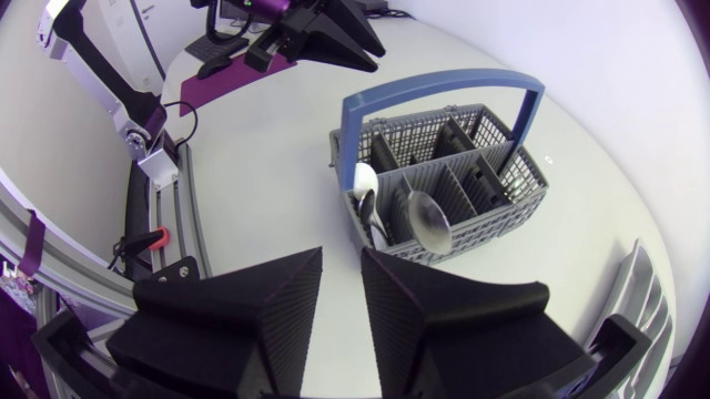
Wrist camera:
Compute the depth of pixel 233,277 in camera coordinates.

5.6 centimeters.

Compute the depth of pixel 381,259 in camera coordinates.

7.9 centimeters.

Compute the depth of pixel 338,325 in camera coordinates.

26.4 centimeters.

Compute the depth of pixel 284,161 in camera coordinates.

41.8 centimeters.

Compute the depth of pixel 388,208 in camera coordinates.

28.0 centimeters.

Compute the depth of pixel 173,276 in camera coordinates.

25.5 centimeters.

